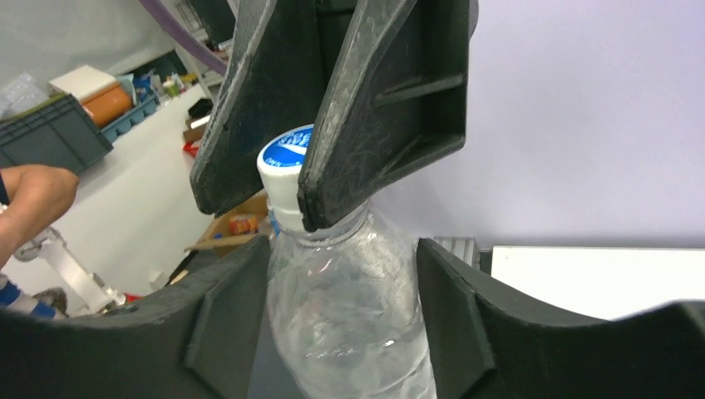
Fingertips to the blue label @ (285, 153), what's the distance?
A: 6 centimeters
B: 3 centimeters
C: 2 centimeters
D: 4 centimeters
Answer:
A
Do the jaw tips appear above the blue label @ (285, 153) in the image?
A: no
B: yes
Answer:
A
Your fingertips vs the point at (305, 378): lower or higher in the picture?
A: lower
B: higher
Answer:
B
